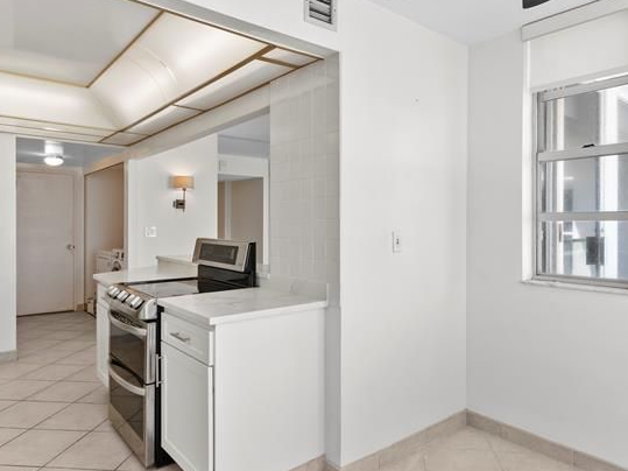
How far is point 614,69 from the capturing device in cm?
234

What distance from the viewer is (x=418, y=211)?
2701 millimetres

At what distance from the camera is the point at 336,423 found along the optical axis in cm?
234

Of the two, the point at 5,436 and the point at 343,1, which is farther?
the point at 5,436

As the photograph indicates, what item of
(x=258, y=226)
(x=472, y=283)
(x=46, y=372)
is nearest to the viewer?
(x=472, y=283)

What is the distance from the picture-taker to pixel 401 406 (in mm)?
2613

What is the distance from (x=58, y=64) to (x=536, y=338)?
3889mm

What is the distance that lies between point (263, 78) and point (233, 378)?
66.4 inches

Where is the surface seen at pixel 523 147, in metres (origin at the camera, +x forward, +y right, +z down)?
(2.70, 1.26, -0.53)

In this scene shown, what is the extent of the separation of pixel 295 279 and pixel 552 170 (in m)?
1.67

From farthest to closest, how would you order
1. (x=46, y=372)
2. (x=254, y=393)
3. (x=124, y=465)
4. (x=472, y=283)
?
1. (x=46, y=372)
2. (x=472, y=283)
3. (x=124, y=465)
4. (x=254, y=393)

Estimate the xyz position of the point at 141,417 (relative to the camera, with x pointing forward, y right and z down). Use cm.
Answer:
(247, -91, 97)

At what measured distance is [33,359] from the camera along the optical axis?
451 centimetres

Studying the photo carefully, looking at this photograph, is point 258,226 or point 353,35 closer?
point 353,35

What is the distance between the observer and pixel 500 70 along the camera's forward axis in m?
2.81

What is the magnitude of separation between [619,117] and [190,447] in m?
2.75

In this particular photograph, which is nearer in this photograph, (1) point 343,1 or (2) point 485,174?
(1) point 343,1

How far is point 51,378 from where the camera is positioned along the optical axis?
3.95 m

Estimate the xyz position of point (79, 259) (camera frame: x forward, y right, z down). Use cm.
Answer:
(702, -353, 36)

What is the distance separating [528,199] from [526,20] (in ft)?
3.39

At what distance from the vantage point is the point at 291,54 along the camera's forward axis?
2344mm

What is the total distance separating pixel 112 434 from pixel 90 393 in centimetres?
83

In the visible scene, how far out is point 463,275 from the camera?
9.86 ft
